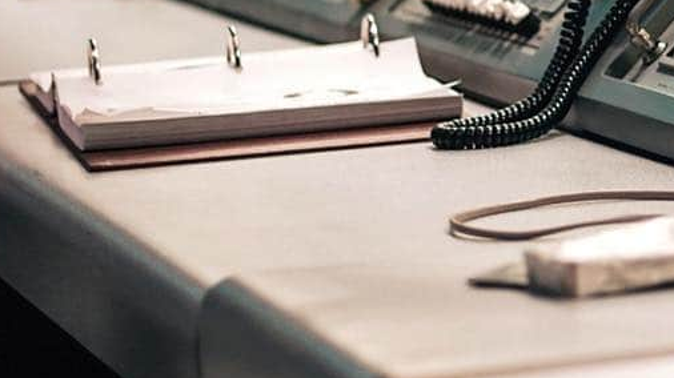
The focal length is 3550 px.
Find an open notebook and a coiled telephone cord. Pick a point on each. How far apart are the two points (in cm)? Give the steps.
Open notebook: at (245, 95), depth ≈ 214.0 cm
Coiled telephone cord: at (570, 27), depth ≈ 217.5 cm
Gap across the image ≈ 20.0 cm
Depth gap = 217.5 - 214.0 = 3.5 cm
Distance = √(gap across the image² + depth gap²) = √(20.0² + 3.5²) = 20.3 cm
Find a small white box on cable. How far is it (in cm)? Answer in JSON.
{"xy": [620, 258], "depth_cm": 169.9}
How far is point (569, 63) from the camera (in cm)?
215.5
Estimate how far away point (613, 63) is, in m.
2.153
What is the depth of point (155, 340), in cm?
181.1
